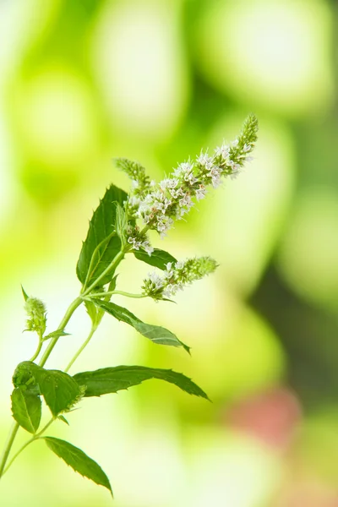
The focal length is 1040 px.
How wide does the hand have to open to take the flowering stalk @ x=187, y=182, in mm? 13
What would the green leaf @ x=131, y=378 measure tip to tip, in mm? 48
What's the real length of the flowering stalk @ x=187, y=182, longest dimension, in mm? 54
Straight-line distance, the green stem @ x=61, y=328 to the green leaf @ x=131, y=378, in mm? 40
